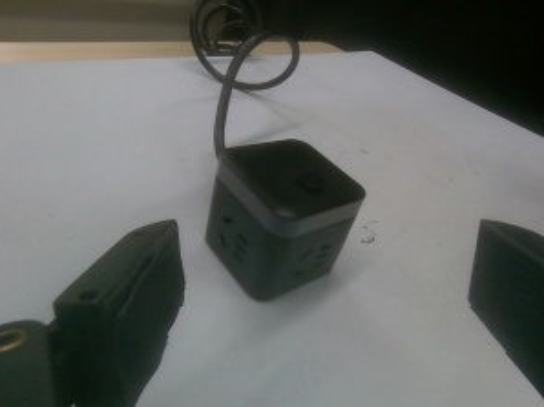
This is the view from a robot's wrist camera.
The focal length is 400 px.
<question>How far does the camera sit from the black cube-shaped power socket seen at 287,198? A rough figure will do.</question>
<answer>18 centimeters</answer>
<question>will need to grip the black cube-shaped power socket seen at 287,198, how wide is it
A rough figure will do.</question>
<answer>7 centimeters</answer>
